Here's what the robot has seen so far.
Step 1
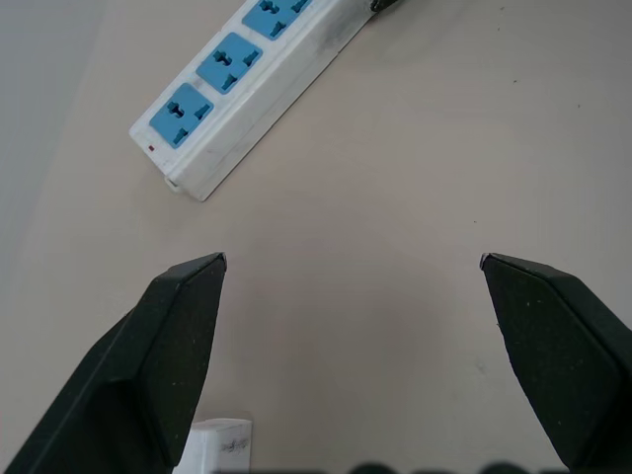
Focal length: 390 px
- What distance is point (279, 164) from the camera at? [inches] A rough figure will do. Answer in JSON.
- {"value_in": 9}
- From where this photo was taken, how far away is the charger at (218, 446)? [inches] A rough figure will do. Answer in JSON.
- {"value_in": 6}
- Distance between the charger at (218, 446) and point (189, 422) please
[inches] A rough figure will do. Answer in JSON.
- {"value_in": 4}
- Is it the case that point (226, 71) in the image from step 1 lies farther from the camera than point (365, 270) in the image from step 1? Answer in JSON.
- {"value": true}
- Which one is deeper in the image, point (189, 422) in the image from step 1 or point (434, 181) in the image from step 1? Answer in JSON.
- {"value": "point (434, 181) in the image from step 1"}
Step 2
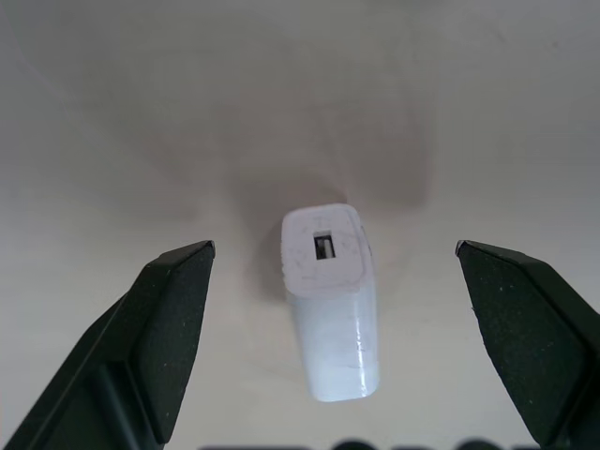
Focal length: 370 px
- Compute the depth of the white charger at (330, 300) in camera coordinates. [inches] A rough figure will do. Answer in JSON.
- {"value_in": 3}
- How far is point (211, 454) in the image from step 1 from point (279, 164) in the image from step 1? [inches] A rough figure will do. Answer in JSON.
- {"value_in": 6}
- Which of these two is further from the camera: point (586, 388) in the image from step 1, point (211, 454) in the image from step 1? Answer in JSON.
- {"value": "point (211, 454) in the image from step 1"}
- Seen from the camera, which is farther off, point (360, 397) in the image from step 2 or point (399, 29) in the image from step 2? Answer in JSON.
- {"value": "point (360, 397) in the image from step 2"}
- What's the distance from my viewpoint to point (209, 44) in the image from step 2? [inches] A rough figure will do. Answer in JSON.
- {"value_in": 3}
